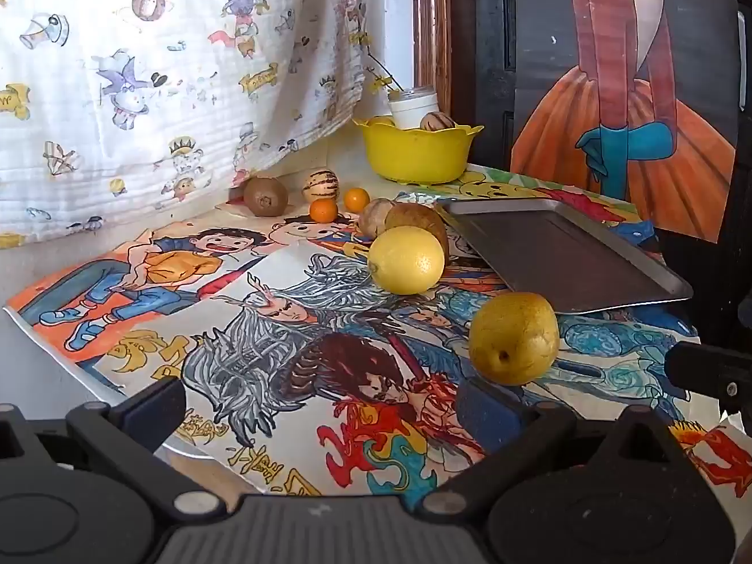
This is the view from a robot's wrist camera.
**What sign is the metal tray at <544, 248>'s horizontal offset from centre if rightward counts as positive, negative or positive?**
positive

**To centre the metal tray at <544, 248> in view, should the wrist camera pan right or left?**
right

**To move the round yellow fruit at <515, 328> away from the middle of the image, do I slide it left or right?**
right

